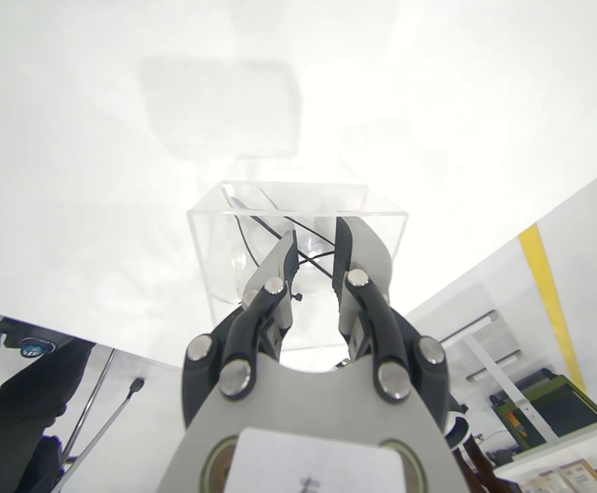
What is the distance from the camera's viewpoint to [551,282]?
51.19 inches

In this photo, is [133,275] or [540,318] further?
[540,318]

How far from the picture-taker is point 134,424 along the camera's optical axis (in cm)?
138.4

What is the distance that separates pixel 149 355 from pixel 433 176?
0.255 metres

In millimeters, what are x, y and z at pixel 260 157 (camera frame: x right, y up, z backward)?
(-31, 40, -112)

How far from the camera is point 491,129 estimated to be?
0.408 feet

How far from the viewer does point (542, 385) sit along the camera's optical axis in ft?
6.012

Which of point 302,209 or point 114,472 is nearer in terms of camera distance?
point 302,209

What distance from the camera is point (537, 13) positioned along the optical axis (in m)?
0.100

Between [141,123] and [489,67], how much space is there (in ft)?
0.581

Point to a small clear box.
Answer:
[299,187]

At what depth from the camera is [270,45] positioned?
0.092 meters

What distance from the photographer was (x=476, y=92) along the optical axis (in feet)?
0.372

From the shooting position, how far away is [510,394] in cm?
111.9

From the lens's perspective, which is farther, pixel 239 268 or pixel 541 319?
pixel 541 319

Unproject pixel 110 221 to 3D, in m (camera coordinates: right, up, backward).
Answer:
(-0.115, 0.005, -0.116)

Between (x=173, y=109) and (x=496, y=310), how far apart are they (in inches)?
72.98

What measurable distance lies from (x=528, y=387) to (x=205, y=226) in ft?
10.019
